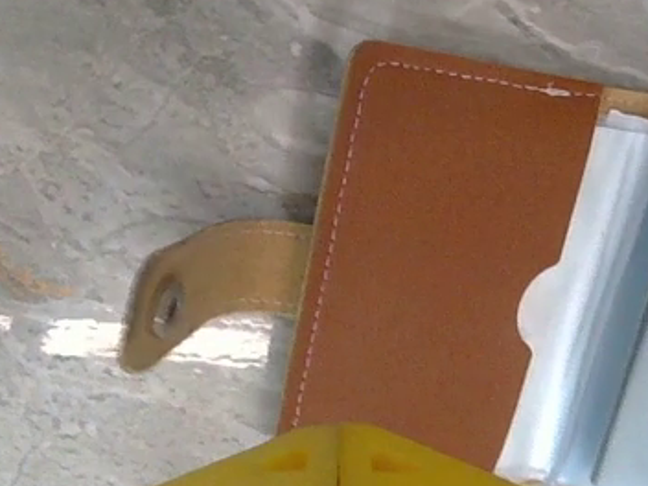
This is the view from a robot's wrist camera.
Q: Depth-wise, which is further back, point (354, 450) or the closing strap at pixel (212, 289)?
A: closing strap at pixel (212, 289)
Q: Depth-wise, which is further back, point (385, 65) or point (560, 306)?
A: point (560, 306)
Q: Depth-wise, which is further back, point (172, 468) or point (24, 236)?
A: point (172, 468)
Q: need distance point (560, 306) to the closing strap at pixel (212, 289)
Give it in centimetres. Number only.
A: 8.0
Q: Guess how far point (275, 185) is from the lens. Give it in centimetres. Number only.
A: 16.0
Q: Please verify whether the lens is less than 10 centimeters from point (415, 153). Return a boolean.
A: false
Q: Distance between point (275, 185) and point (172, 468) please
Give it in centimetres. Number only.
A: 7.6
